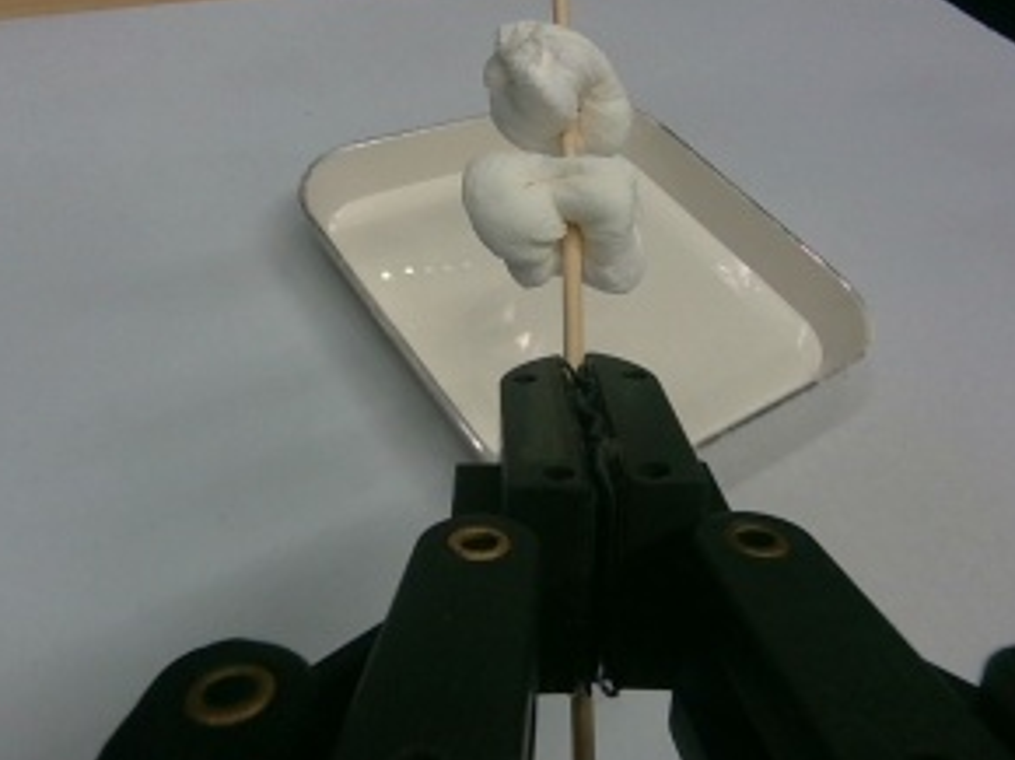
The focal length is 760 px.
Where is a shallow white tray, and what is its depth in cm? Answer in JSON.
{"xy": [740, 320], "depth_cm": 25.9}
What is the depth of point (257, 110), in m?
0.289
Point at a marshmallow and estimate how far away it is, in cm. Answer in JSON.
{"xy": [554, 85], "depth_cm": 9.5}
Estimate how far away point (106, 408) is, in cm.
19.7
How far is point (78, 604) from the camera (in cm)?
16.6
